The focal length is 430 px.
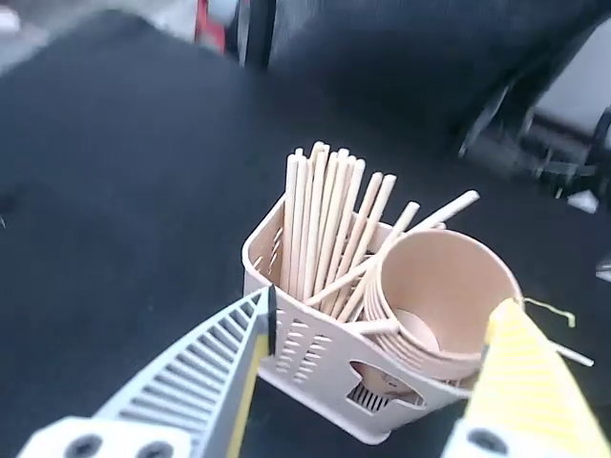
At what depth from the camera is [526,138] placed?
158.5cm

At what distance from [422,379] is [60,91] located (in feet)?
1.650

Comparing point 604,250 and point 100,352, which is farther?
point 604,250

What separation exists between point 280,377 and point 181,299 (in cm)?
11.3

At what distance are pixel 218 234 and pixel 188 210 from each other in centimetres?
4.2

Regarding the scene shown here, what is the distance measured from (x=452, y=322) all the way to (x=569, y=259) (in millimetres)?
286

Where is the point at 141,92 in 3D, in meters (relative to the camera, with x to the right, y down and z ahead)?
(-0.188, -0.161, 0.535)

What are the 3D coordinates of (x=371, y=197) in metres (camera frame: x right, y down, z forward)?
(0.054, -0.018, 0.307)

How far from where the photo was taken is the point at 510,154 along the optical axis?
156.2 centimetres

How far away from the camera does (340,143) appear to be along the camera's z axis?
54.4 centimetres

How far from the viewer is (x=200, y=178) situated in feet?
1.556

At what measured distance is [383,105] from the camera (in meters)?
0.614

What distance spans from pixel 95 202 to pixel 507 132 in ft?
5.146

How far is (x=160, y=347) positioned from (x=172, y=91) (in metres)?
0.328

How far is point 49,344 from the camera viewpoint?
1.151 feet

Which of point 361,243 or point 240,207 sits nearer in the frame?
point 361,243

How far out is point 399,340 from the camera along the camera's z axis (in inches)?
9.03

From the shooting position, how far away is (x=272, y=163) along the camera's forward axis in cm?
50.5

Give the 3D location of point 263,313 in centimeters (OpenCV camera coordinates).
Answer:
(-0.9, 2.4, 11.7)

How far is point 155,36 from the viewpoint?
59.9 centimetres

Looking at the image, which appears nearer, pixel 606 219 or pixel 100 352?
pixel 100 352
